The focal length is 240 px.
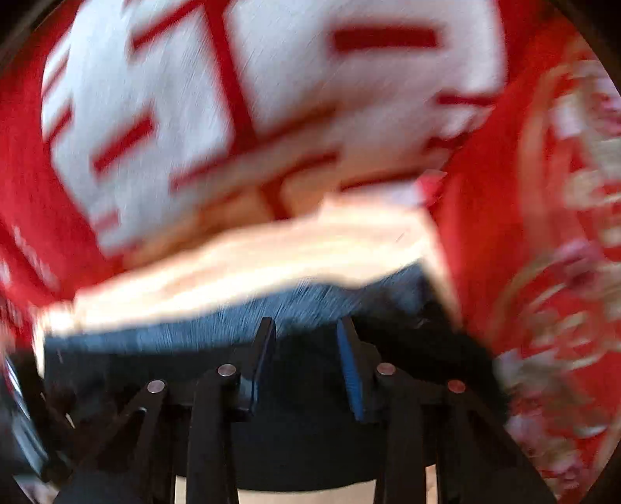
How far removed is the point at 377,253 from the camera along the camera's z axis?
19.5 cm

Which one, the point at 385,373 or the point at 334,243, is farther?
the point at 334,243

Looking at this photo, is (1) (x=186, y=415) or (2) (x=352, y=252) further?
(2) (x=352, y=252)

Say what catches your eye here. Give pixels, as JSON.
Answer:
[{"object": "red patterned cloth", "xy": [565, 232]}, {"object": "pants", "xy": [311, 427]}, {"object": "peach garment", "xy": [252, 264]}]

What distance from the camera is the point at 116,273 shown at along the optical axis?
228 mm

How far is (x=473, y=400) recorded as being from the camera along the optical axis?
2.22 inches

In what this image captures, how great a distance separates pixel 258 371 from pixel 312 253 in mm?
138

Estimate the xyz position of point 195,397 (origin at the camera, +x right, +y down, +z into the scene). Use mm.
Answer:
(-38, 48, 62)

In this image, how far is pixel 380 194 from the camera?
21.1cm

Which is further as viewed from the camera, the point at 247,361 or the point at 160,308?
the point at 160,308

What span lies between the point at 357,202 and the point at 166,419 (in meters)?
0.21

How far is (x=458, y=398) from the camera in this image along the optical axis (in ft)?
0.20

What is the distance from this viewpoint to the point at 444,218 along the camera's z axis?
0.591ft

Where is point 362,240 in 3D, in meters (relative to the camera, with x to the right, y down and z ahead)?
(0.044, -0.010, 0.203)

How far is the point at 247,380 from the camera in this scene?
0.07m

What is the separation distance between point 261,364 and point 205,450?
44 millimetres

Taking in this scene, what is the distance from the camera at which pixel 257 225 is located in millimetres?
231

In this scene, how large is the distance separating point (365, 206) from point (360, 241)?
0.03 metres
